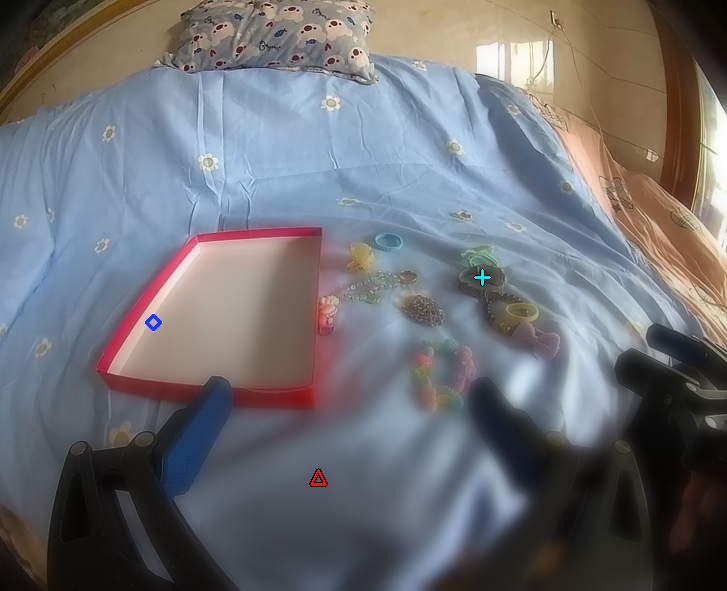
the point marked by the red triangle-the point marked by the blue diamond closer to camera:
the point marked by the red triangle
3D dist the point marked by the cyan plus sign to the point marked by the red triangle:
29.7 centimetres
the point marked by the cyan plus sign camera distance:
33.2 centimetres
